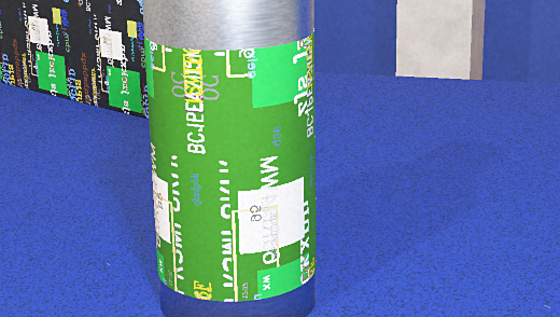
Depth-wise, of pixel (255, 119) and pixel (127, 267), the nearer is pixel (255, 119).
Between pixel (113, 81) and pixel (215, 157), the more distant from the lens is pixel (113, 81).
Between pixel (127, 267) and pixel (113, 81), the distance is 250 mm.
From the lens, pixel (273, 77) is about 373 mm away.
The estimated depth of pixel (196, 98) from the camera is 373 mm.
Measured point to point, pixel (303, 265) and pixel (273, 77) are 79 mm apart.
